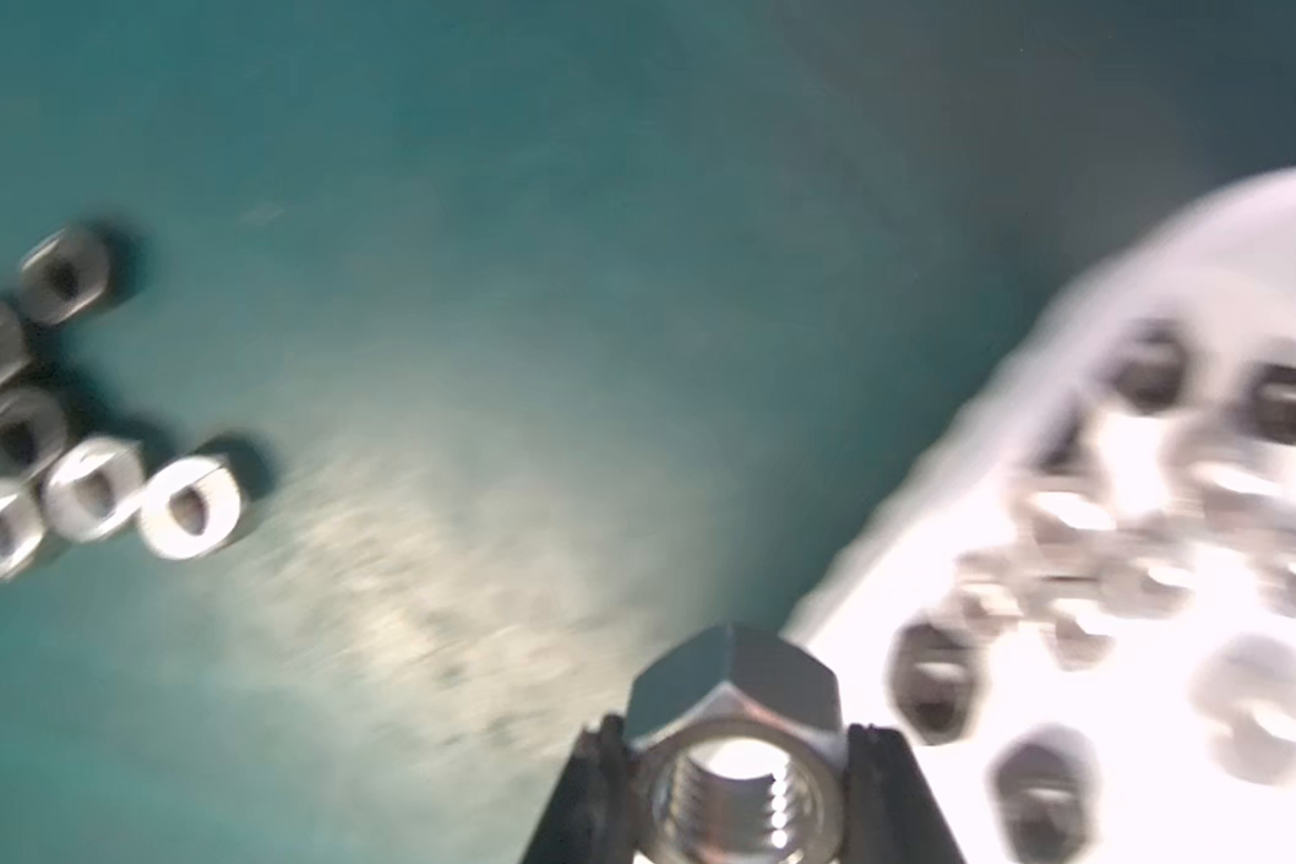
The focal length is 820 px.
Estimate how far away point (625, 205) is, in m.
0.219
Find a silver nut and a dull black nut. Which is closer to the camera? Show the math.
Silver nut: at (734, 716), depth ≈ 8.3 cm
Dull black nut: at (1150, 374), depth ≈ 20.5 cm
Comparison: 8.3 < 20.5
Closer: silver nut
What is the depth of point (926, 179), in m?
0.213
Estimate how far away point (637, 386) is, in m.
0.219
